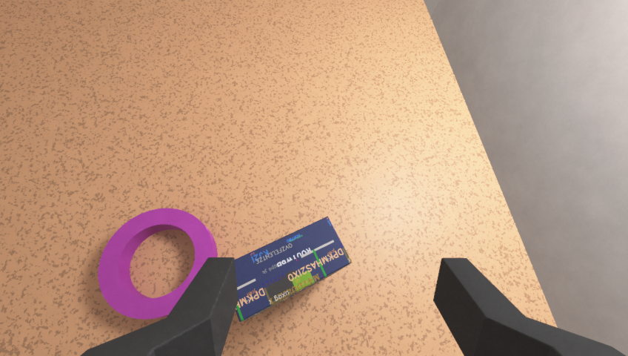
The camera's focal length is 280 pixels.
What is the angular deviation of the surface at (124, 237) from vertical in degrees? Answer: 90
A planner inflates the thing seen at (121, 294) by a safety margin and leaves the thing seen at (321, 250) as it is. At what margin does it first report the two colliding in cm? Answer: 3.5
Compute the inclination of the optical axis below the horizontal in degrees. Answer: 65
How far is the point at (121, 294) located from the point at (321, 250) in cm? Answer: 22.1
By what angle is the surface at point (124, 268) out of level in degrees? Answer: 90
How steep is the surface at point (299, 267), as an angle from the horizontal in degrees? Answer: 0
